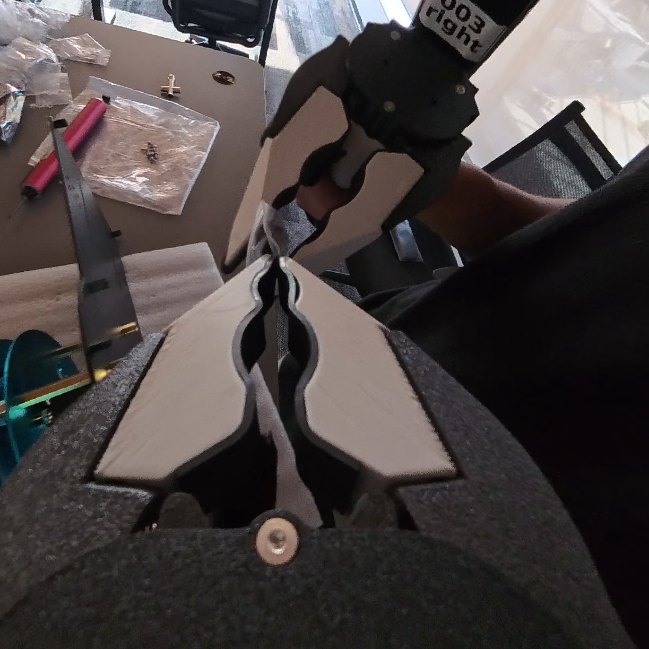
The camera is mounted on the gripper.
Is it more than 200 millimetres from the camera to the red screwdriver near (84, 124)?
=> Yep.
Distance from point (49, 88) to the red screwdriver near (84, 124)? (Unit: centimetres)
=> 8.5 centimetres.
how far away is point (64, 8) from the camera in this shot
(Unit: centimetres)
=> 208.1 centimetres.
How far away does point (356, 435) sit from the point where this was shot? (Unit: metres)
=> 0.073 metres.
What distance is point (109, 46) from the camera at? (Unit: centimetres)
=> 48.5 centimetres.
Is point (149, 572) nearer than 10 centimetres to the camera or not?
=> Yep.
